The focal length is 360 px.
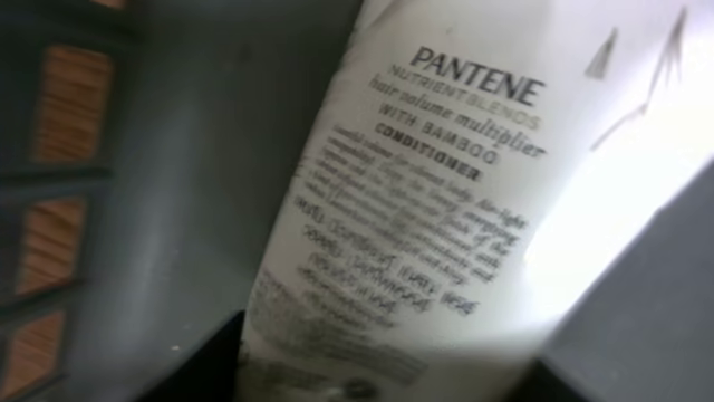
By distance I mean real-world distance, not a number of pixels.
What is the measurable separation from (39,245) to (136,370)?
56mm

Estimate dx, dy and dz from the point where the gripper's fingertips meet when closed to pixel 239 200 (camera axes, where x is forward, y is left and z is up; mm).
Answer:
(6, 32, 34)

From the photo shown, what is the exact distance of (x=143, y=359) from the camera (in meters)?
0.12

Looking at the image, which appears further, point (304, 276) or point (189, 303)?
point (189, 303)

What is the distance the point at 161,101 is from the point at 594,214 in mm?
101

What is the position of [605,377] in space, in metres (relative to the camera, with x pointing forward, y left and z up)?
(0.090, -0.062, -0.044)

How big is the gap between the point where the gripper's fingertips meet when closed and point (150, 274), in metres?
0.07

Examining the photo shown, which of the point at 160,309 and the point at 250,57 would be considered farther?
the point at 160,309

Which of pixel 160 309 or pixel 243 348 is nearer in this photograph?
pixel 243 348

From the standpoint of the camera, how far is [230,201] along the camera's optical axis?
4.03 inches

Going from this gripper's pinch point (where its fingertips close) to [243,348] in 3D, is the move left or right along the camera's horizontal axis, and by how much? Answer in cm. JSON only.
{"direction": "left", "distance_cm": 2.0}

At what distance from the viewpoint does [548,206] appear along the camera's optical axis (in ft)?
0.18

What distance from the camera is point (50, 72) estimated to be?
0.246ft

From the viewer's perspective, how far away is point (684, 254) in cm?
8.1

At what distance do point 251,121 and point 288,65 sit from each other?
0.058 ft

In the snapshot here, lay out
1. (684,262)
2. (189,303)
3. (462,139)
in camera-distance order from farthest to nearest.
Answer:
(189,303), (684,262), (462,139)

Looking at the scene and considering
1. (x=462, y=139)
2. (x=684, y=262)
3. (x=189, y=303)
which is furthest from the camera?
(x=189, y=303)

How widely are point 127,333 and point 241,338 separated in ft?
0.25

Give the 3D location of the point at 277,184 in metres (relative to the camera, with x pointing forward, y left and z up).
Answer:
(0.098, 0.022, 0.005)

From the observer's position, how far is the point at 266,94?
3.69 inches

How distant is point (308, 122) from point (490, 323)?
0.06 metres

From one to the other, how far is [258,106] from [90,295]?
0.08 metres

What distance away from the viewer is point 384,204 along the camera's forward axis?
57 mm

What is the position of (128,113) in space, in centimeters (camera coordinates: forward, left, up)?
(9.2, 5.9, 2.3)

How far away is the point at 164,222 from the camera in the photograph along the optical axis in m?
0.11

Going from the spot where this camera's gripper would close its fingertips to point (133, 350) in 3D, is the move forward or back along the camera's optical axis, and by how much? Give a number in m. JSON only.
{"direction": "forward", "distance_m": 0.024}

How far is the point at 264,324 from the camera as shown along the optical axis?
6.2 cm
